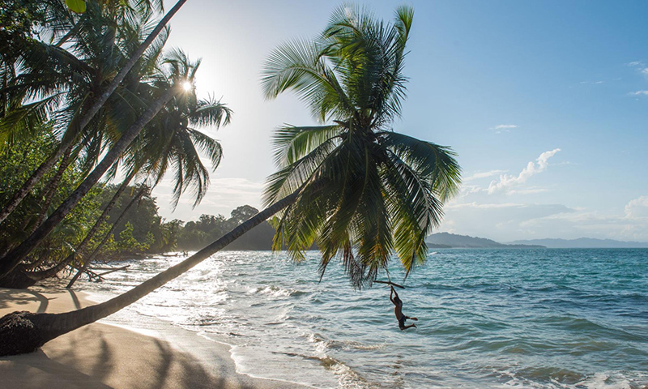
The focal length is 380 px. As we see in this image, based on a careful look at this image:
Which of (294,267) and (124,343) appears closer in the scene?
(124,343)

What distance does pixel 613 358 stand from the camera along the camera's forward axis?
30.5 feet

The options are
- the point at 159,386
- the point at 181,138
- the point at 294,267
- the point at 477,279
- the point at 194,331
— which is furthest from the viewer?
the point at 294,267

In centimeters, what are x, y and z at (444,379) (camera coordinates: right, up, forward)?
(247, -381, 771)

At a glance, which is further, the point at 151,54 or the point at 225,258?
the point at 225,258

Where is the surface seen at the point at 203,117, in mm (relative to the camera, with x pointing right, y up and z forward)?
(-5531, 3557, 17250)

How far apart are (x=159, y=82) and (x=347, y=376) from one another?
1245 cm

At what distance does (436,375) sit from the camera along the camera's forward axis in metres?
7.97

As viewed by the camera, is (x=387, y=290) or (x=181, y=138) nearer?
(x=181, y=138)

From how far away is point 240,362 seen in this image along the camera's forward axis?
7.87 m

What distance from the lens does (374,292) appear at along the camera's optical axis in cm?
2042

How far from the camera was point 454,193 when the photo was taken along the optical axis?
9.06m

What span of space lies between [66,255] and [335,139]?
1569 centimetres

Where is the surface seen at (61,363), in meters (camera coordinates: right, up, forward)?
(-4.03, -2.59, 5.76)

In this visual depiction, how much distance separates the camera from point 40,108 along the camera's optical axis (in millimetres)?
9852

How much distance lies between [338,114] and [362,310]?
29.8ft

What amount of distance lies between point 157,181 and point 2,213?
28.4ft

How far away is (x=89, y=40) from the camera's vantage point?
960 cm

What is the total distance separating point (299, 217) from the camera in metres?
7.82

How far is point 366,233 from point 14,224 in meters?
12.3

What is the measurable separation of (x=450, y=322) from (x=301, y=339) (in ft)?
19.0

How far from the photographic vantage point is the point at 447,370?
27.3 feet

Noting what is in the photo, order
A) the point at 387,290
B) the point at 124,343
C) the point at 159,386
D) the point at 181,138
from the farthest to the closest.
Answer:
the point at 387,290, the point at 181,138, the point at 124,343, the point at 159,386
